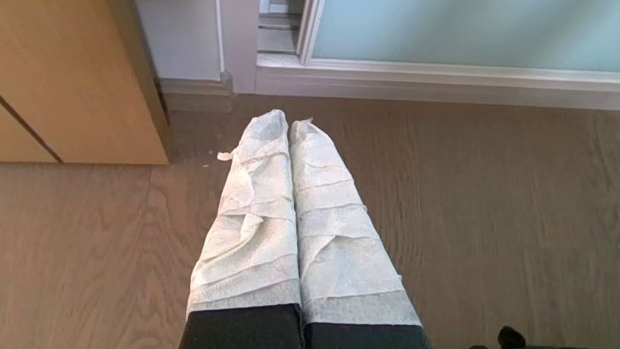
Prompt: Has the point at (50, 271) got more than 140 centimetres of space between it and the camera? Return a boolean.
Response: false

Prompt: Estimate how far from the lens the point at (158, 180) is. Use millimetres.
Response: 715 millimetres

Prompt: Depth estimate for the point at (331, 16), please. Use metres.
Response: 0.631 metres

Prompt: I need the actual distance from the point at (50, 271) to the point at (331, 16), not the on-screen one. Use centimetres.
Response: 49.2 centimetres

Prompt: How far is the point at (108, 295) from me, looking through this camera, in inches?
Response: 25.9 inches

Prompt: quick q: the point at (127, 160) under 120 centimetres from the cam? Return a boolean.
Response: true

